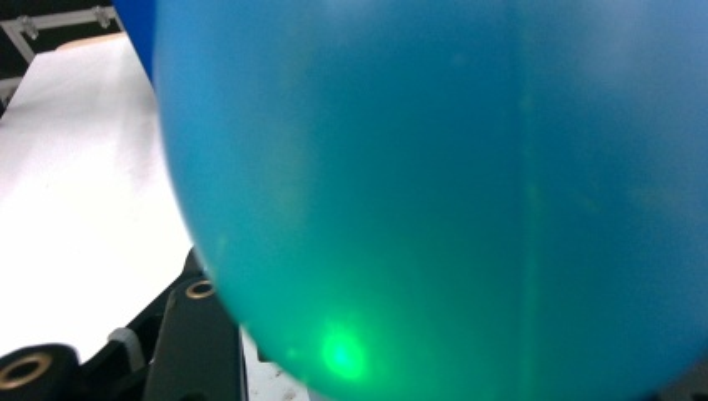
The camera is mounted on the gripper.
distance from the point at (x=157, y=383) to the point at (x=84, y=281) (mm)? That's roughly 190 mm.
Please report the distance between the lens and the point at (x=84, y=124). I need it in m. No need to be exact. 0.31 m, roughly.
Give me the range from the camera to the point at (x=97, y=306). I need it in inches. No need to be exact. Somewhere near 7 in.
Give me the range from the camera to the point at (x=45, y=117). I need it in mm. Maybe 325 mm.
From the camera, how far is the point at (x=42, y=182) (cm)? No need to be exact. It's about 26 cm away.
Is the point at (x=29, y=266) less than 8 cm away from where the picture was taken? no
